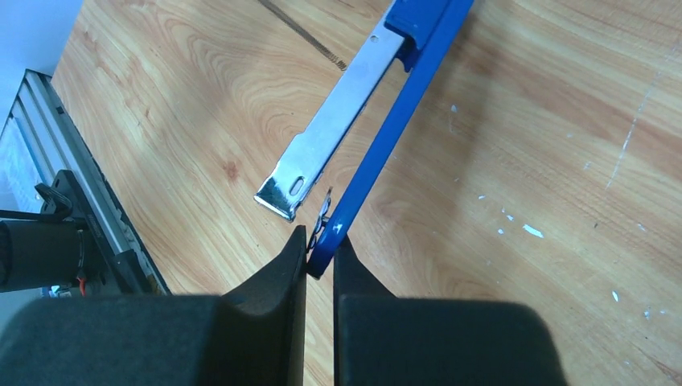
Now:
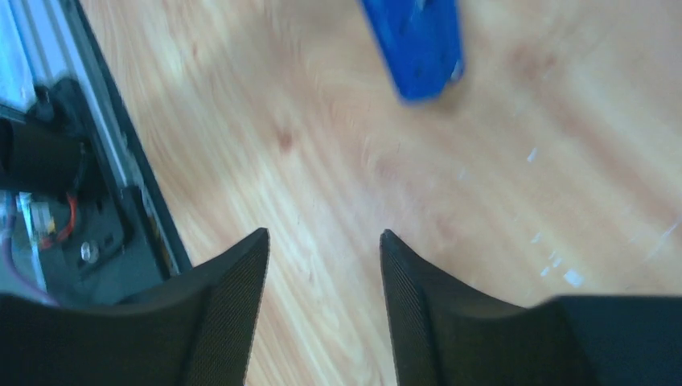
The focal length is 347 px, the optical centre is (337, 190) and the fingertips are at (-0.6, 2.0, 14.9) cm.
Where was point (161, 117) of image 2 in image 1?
[134, 182]
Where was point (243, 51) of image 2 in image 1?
[182, 100]
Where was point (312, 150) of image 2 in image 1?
[254, 171]
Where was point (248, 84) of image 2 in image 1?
[191, 128]
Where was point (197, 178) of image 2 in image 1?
[171, 229]
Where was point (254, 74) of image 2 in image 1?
[194, 117]
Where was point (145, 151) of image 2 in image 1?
[129, 218]
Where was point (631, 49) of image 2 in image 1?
out of view
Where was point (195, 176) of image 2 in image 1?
[170, 228]
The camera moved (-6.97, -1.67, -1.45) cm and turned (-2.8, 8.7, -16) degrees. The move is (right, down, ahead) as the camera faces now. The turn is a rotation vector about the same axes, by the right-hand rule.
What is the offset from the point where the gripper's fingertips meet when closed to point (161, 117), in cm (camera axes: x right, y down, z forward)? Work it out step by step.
Same point in image 1: (134, 182)
Lens distortion: small
Corrected for the turn = (134, 182) rotated by (2.8, -8.7, 16) degrees = (69, 93)
Parallax in x = 69 - 161 = -92 px
Pixels from centre = 69 - 337 = -268 px
Depth = (focal length * move right - pixels from centre * move ahead) / parallax = (347 * (-6.97) - (-268) * (-1.45)) / (-92) = (-2418.59 - 388.6) / (-92) = -2807.19 / (-92) = 30.5 cm
Right of the camera ≈ -15.7 cm
Down from the camera ≈ -6.5 cm
From the fingertips = (right, down, depth) - fingertips = (-15.7, -6.5, 30.5) - (-0.6, 2.0, 14.9) = (-15.1, -8.5, 15.6) cm
Between the fingers? no
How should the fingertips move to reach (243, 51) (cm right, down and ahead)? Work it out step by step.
Same point in image 1: (182, 100)
Lens distortion: small
Corrected for the turn = (182, 100) rotated by (2.8, -8.7, 16) degrees = (149, 23)
Parallax in x = 149 - 243 = -94 px
Pixels from centre = 149 - 337 = -188 px
Depth = (focal length * move right - pixels from centre * move ahead) / parallax = (347 * (-6.97) - (-188) * (-1.45)) / (-94) = (-2418.59 - 272.6) / (-94) = -2691.19 / (-94) = 28.6 cm
Right of the camera ≈ -7.9 cm
Down from the camera ≈ -11.6 cm
From the fingertips = (right, down, depth) - fingertips = (-7.9, -11.6, 28.6) - (-0.6, 2.0, 14.9) = (-7.3, -13.6, 13.7) cm
Between the fingers? no
